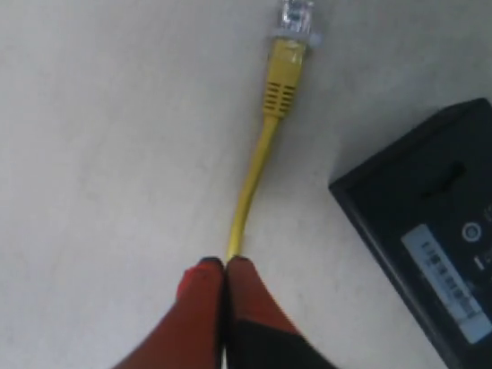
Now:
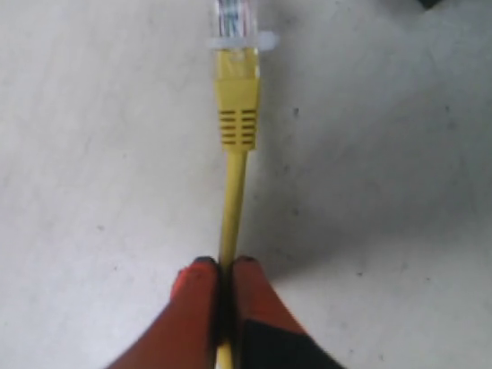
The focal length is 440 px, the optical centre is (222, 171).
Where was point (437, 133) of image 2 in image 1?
out of view
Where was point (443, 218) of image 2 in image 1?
out of view
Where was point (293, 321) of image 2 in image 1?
on the gripper
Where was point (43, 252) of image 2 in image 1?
out of view
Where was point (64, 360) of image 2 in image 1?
out of view
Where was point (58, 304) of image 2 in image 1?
out of view
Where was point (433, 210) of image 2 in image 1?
out of view
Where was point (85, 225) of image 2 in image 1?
out of view
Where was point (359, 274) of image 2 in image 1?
out of view
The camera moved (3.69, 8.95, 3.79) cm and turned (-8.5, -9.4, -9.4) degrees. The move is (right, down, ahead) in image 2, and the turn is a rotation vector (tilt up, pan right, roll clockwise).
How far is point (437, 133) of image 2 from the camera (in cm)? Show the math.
Same point in image 1: out of view, so can't triangulate
Depth: about 11.8 cm
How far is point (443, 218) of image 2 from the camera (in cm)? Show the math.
Same point in image 1: out of view, so can't triangulate
Depth: about 12.1 cm
